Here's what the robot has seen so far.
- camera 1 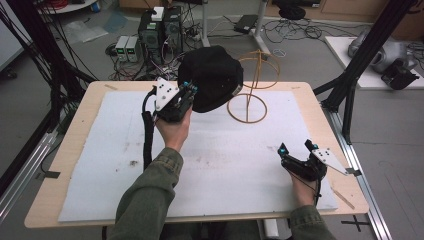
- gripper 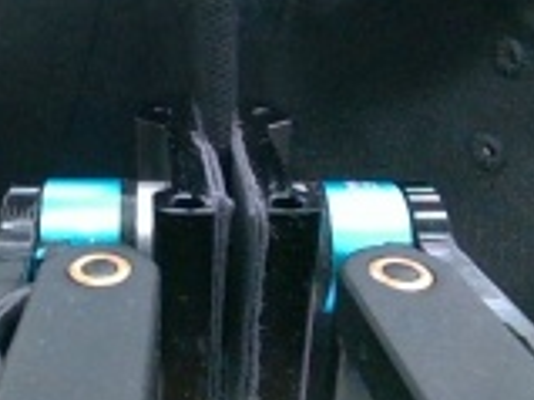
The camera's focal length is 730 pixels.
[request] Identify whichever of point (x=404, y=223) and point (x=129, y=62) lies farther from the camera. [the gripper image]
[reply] point (x=129, y=62)
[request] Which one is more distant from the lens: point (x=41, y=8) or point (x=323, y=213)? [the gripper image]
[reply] point (x=41, y=8)
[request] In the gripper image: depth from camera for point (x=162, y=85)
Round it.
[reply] 0.12 meters
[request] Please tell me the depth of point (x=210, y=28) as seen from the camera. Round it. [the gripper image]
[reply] 0.10 meters
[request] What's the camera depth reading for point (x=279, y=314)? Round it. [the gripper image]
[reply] 0.09 meters
